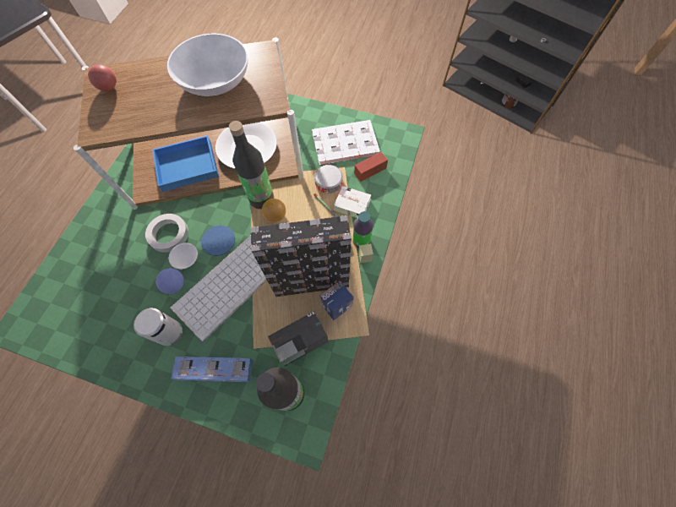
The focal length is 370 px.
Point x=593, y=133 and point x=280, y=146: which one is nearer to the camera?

Point x=280, y=146

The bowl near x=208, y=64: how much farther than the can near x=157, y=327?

0.13 m

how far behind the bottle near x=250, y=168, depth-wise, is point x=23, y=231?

0.85 m

